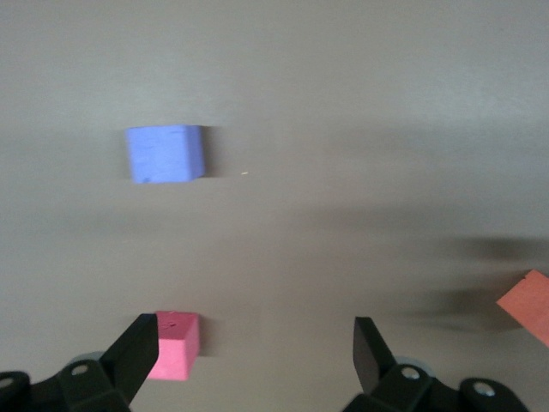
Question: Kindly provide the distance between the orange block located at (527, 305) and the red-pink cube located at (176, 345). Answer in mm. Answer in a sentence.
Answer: A straight line from the orange block to the red-pink cube located at (176, 345) would be 426 mm long.

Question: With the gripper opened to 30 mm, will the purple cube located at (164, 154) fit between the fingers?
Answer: No.

